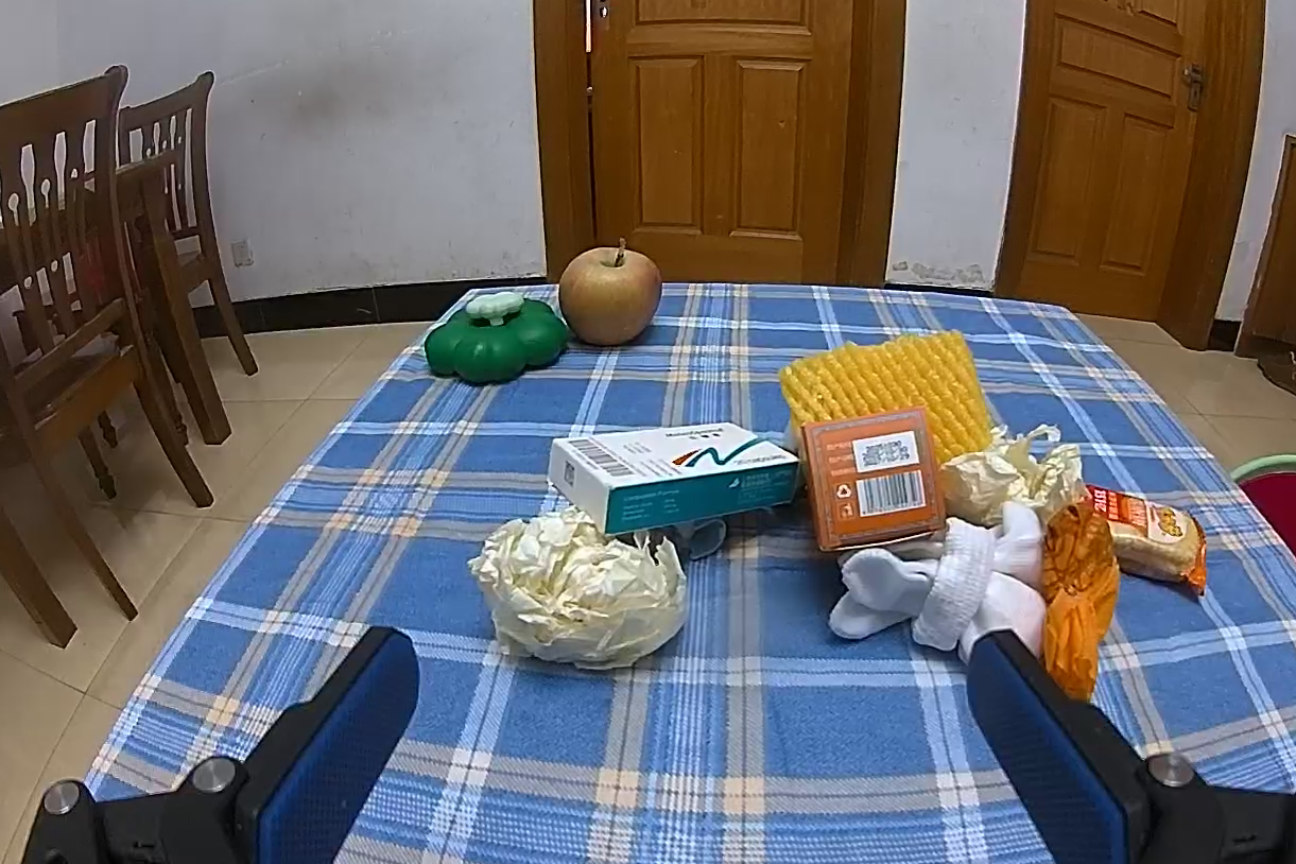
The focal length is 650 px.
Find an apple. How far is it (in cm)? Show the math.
Location: (612, 287)
Opposite edges: (580, 339), (634, 251)
Span in the image = sqrt((634 - 580)**2 + (339 - 251)**2) = 103 px
Actual span ~ 6.9 cm
Distance from the camera = focal length * actual span / span in the image = 650 * 6.9 / 103 = 43.5 cm
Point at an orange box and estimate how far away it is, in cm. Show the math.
Location: (866, 468)
Opposite edges: (809, 488), (935, 470)
Span in the image = sqrt((935 - 809)**2 + (488 - 470)**2) = 127 px
Actual span ~ 4.3 cm
Distance from the camera = focal length * actual span / span in the image = 650 * 4.3 / 127 = 22.0 cm
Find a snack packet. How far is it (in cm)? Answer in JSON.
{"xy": [1156, 540], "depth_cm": 23.4}
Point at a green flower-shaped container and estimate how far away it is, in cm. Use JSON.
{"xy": [501, 334], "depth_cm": 39.7}
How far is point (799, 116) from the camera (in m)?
1.761
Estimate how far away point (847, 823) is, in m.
0.163
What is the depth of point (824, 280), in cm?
203.5
